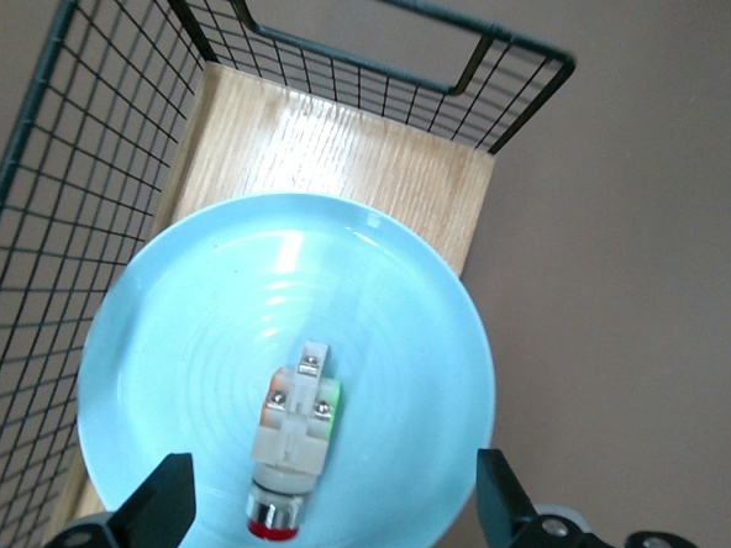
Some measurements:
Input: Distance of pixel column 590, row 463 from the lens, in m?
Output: 0.406 meters.
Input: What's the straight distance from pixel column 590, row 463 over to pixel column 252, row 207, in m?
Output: 0.363 meters.
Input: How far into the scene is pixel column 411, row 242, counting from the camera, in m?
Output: 0.223 meters.
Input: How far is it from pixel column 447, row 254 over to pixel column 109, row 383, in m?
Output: 0.174 meters.
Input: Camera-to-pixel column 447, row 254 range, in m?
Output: 0.243 meters.
